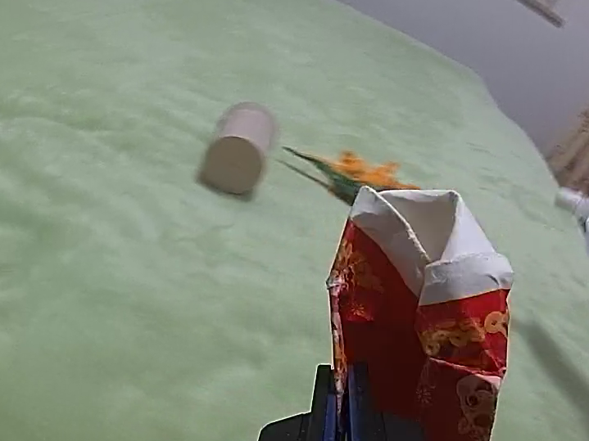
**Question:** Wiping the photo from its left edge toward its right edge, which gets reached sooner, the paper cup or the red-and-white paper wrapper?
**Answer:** the paper cup

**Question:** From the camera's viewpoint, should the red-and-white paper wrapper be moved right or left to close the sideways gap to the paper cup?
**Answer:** left

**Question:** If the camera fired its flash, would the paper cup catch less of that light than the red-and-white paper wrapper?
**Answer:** yes

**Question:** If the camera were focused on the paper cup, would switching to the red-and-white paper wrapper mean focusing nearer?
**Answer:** yes

